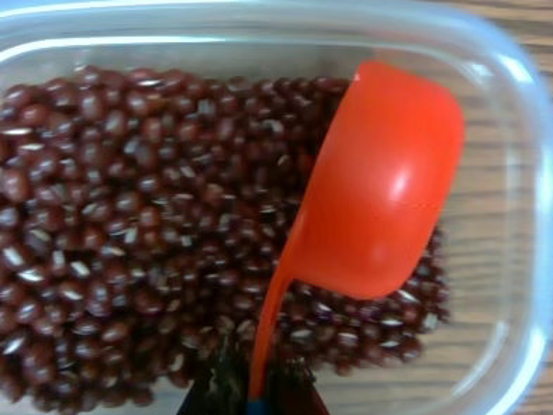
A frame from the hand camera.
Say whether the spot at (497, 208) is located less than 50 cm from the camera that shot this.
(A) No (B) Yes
B

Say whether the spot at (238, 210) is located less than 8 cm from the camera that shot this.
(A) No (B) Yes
A

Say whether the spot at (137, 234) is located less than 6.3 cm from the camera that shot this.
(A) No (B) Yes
A

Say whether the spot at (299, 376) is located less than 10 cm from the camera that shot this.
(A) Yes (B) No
A

